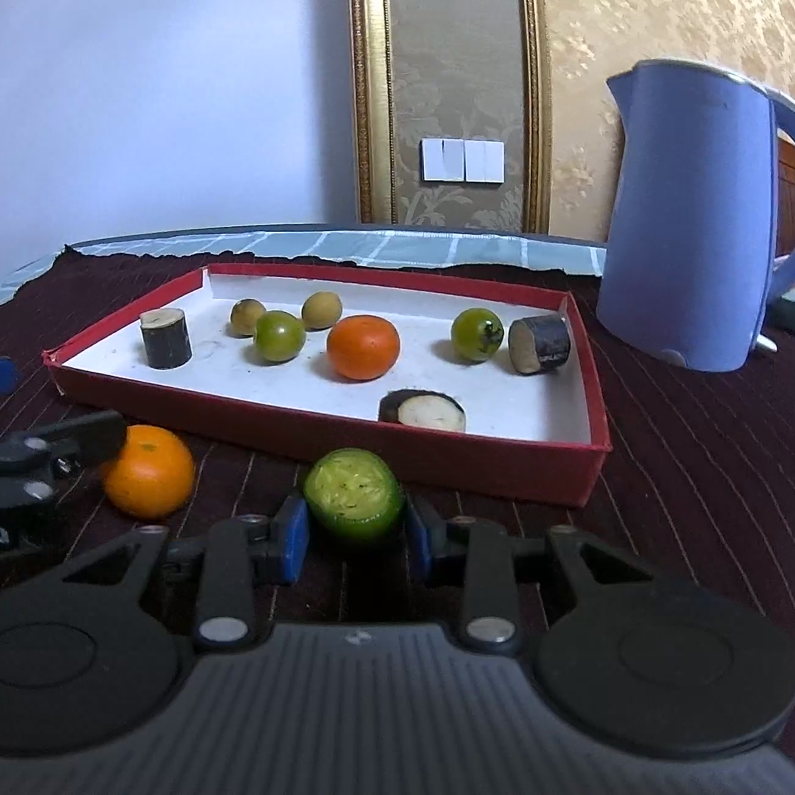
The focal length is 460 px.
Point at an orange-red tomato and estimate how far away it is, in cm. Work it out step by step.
Pixel: (362, 347)
Endpoints: (326, 348), (400, 348)
Apparent size = 400 - 326 = 74 px
Actual size ≈ 4.3 cm
Distance from the camera = focal length · actual size / apparent size = 460 · 4.3 / 74 = 26.7 cm
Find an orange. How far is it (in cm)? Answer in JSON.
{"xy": [148, 471], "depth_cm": 17.3}
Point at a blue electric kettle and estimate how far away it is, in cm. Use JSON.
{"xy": [696, 214], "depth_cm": 23.5}
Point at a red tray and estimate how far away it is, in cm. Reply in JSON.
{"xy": [310, 428], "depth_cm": 19.4}
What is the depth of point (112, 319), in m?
0.30
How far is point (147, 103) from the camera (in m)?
0.82
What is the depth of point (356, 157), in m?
0.82
